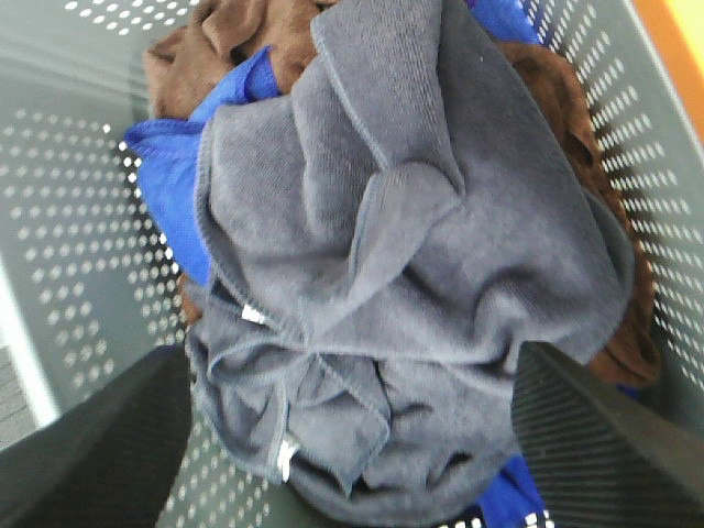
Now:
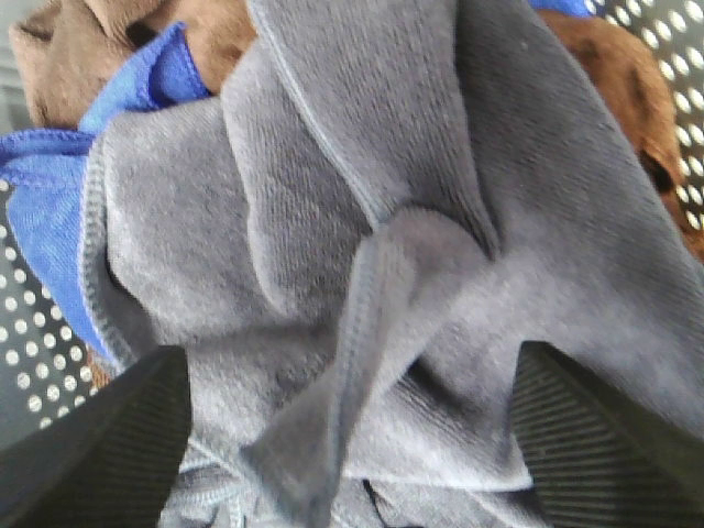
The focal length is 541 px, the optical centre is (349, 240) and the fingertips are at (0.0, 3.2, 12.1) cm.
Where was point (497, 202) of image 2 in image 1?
[462, 156]
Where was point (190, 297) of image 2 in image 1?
[261, 230]
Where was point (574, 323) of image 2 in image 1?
[515, 240]
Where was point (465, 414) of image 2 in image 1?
[444, 305]
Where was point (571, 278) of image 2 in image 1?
[510, 206]
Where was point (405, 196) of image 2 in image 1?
[405, 153]
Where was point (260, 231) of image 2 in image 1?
[312, 179]
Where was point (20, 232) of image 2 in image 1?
[145, 188]
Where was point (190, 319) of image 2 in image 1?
[260, 247]
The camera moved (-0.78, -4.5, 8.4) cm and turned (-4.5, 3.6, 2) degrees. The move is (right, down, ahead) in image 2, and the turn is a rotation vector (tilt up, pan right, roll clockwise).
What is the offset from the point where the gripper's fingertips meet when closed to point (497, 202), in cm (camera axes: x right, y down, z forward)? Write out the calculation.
Match in image 1: (462, 156)
Lens distortion: small
Corrected for the turn = (462, 156) rotated by (4.5, -3.6, -2) degrees = (425, 110)
Parallax in y = 110 - 202 = -92 px
Pixels from centre = 110 - 240 = -130 px
Depth = (focal length × move down - pixels from centre × move ahead) / parallax = (541 × (-4.5) - (-130) × 8.4) / (-92) = (-2434.5 - (-1092)) / (-92) = -1342.5 / (-92) = 14.6 cm
Right of the camera = (x - centre x) × depth / focal length = (497 - 349) × 14.6 / 541 = 4.0 cm
Down from the camera = (y - centre y) × depth / focal length = (202 - 240) × 14.6 / 541 = -1.0 cm
From the fingertips = (right, down, depth) - fingertips = (4.0, -1.0, 14.6) - (0.0, 3.2, 12.1) = (4.0, -4.2, 2.5) cm
Between the fingers? no
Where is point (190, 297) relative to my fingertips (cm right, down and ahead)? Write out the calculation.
Match in image 1: (261, 230)
Lens distortion: small
Corrected for the turn = (261, 230) rotated by (4.5, -3.6, -2) degrees = (224, 191)
Parallax in y = 191 - 297 = -106 px
Pixels from centre = 191 - 240 = -49 px
Depth = (focal length × move down - pixels from centre × move ahead) / parallax = (541 × (-4.5) - (-49) × 8.4) / (-106) = (-2434.5 - (-411.6)) / (-106) = -2022.9 / (-106) = 19.1 cm
Right of the camera = (x - centre x) × depth / focal length = (190 - 349) × 19.1 / 541 = -5.6 cm
Down from the camera = (y - centre y) × depth / focal length = (297 - 240) × 19.1 / 541 = 2.0 cm
From the fingertips = (right, down, depth) - fingertips = (-5.6, 2.0, 19.1) - (0.0, 3.2, 12.1) = (-5.6, -1.2, 7.0) cm
Between the fingers? no
